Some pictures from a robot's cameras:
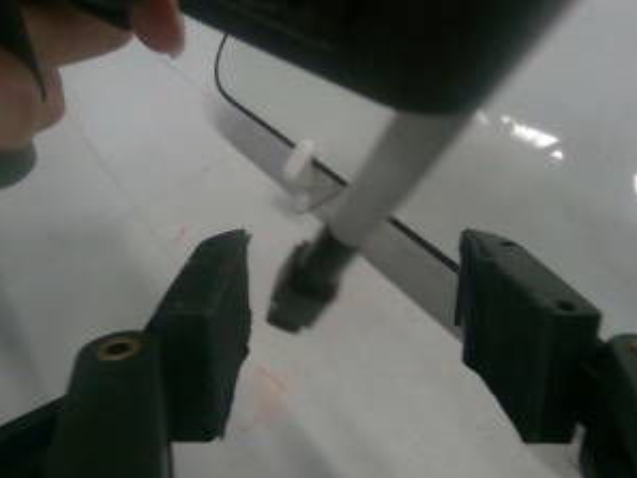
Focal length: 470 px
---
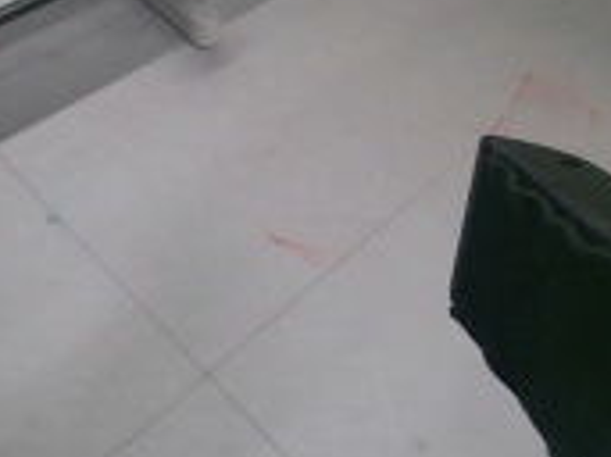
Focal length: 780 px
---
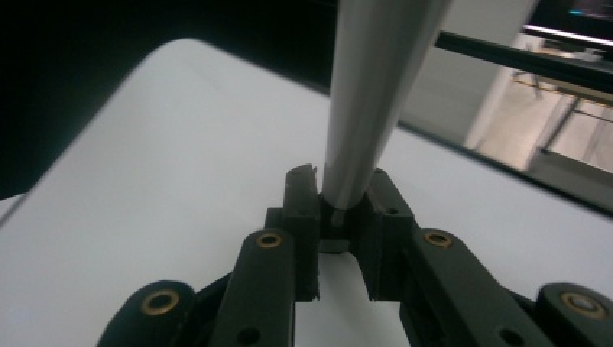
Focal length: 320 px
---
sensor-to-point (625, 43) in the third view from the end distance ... 0.327 m
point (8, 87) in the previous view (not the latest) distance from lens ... 0.187 m
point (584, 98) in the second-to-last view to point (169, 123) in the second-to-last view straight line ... 0.136 m
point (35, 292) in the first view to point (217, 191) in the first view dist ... 0.113 m
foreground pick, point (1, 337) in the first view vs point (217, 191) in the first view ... Point (1, 337) in the first view
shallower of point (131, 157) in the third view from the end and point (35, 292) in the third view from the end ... Point (35, 292) in the third view from the end
